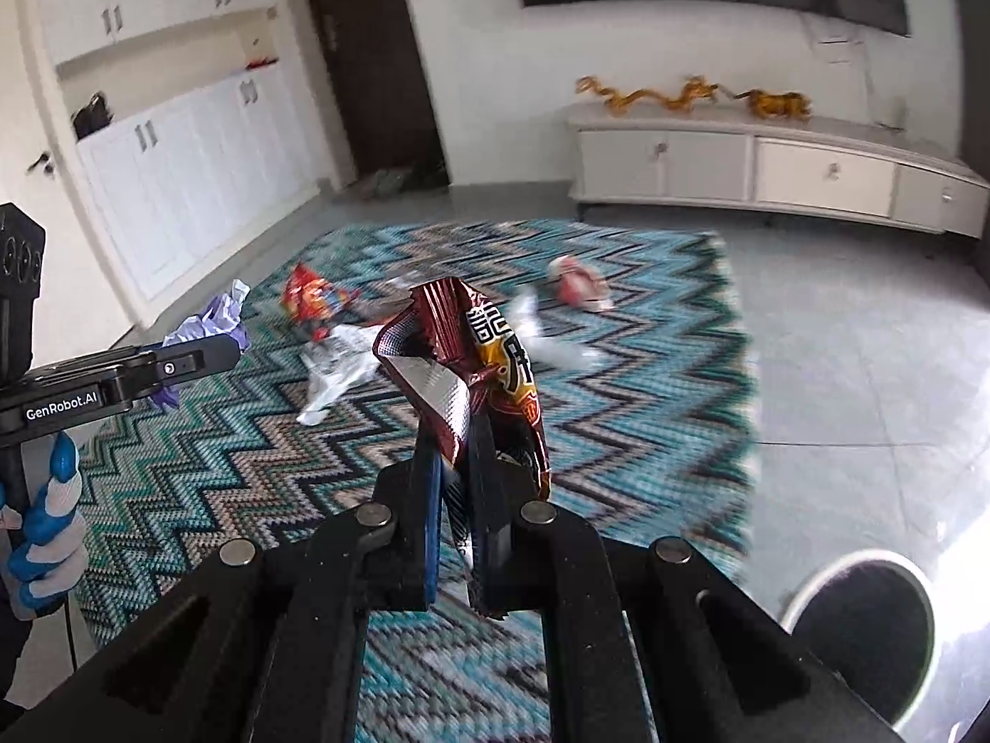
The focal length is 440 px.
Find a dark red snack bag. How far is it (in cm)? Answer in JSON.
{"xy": [466, 363], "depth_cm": 11.8}
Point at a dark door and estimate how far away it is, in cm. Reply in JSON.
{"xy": [365, 35], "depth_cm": 218.9}
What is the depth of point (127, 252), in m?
1.578
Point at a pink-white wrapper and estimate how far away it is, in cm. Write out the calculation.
Location: (576, 281)
Edges: (558, 297), (601, 274)
Apparent span = sqrt((601 - 558)**2 + (297 - 274)**2) = 49 px
True span ~ 4.3 cm
Distance = focal length * true span / apparent span = 440 * 4.3 / 49 = 38.6 cm
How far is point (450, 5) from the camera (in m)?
1.406
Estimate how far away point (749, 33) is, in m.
1.023
